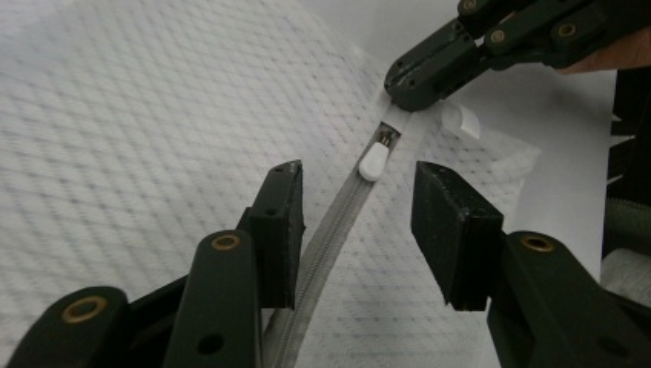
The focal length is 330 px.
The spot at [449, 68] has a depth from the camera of 6in.
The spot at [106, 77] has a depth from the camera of 5in.
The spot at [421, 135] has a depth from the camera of 7in.
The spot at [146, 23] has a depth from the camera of 6in.
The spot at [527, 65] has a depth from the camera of 9in.
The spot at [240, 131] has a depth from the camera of 5in.
